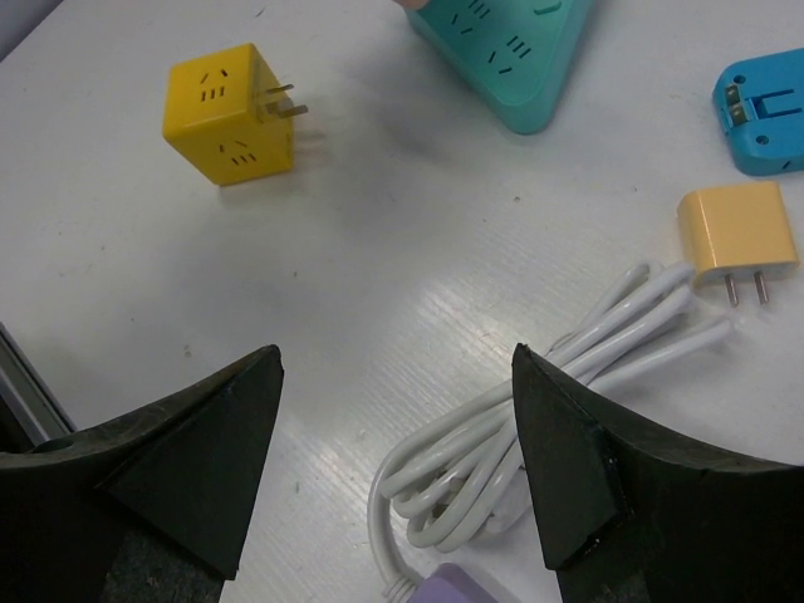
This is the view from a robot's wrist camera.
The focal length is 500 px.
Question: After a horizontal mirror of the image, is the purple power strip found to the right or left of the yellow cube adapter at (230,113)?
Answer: Left.

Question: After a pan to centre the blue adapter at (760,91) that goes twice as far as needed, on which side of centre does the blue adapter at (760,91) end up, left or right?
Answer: Left.

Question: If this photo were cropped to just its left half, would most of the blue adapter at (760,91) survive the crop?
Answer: No.

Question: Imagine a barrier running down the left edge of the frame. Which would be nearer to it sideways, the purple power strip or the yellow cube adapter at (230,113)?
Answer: The yellow cube adapter.

